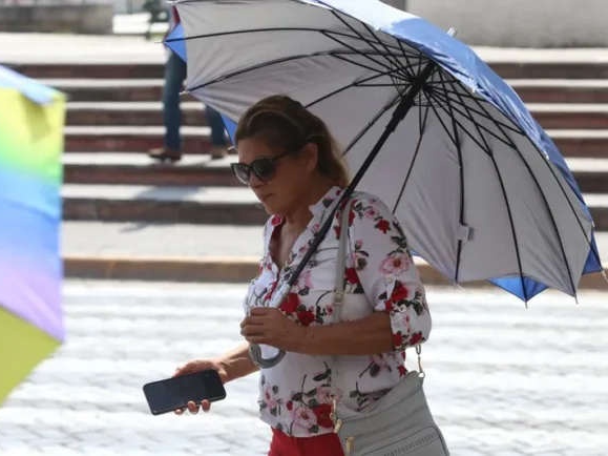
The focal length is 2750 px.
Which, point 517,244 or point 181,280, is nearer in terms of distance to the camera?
point 517,244

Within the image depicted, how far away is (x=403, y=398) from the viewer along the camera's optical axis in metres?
6.35

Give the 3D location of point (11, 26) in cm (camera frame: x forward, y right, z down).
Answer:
(5917, -631, -433)

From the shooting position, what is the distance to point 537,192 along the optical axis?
7219 millimetres

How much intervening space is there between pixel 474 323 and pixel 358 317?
11.7 m

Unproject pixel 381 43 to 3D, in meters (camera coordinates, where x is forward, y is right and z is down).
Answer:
(7.37, 0.21, -0.49)

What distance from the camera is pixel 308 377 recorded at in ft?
21.3

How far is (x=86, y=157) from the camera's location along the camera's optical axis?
28860 mm

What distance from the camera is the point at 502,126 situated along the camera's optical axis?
716 centimetres

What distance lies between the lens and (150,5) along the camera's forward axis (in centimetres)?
5980

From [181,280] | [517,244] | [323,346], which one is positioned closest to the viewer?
[323,346]

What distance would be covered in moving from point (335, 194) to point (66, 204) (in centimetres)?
1918

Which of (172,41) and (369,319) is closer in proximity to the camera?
(369,319)

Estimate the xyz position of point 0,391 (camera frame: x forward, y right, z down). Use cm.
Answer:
(509, -56, 30)

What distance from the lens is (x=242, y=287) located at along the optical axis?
20.8 m

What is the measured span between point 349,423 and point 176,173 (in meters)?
21.1

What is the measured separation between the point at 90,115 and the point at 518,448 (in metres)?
19.2

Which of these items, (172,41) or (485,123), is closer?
(485,123)

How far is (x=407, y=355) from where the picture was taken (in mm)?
16059

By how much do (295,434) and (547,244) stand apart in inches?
46.0

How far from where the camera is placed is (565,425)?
520 inches

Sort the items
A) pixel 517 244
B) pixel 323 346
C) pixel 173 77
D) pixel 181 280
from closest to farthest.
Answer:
1. pixel 323 346
2. pixel 517 244
3. pixel 181 280
4. pixel 173 77

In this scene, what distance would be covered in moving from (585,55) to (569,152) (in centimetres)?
681
